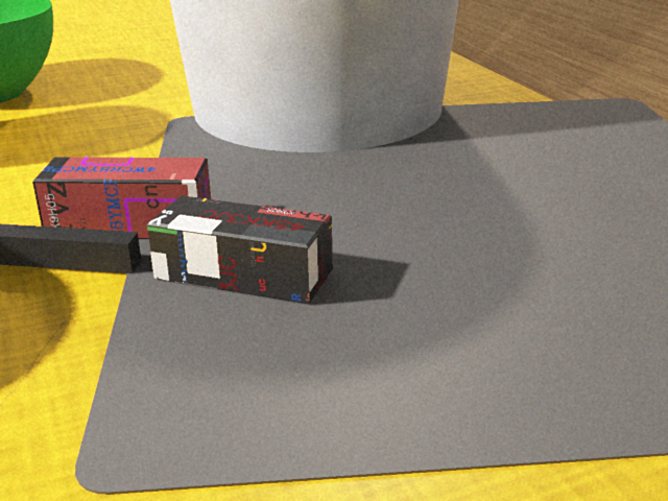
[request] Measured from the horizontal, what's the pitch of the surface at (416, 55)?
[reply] 84°
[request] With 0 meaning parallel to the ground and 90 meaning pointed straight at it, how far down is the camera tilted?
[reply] 28°
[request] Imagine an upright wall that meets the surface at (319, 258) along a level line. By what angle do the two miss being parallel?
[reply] 0°
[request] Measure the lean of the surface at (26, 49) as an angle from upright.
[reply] 17°
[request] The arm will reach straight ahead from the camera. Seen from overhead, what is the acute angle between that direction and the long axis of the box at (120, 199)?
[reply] 86°
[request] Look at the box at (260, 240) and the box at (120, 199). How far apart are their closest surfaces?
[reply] 0.007 m
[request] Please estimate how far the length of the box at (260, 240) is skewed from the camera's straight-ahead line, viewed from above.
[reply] 71°
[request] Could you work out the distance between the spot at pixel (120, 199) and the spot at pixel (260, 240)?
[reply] 0.072 m
